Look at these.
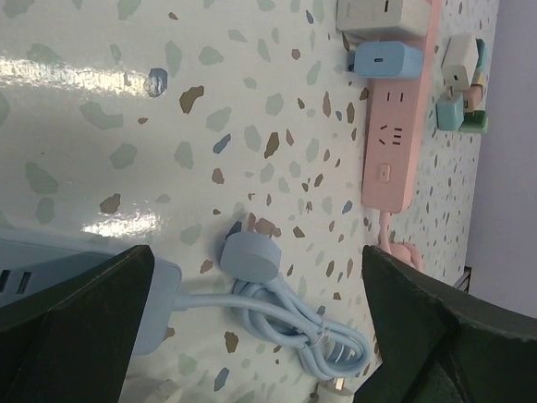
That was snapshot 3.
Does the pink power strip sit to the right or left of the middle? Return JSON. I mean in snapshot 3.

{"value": "right"}

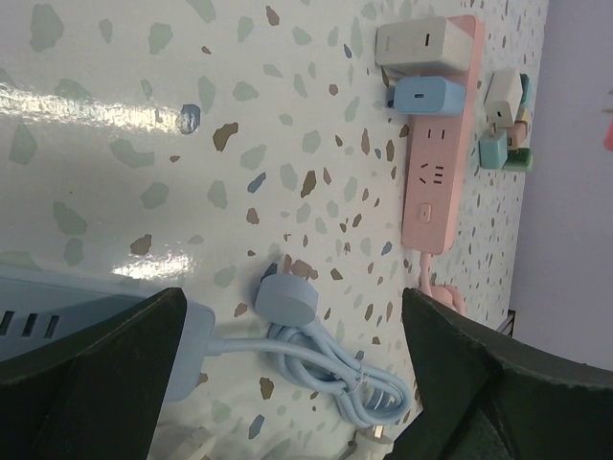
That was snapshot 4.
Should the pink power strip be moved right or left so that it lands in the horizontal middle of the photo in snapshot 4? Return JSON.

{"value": "left"}

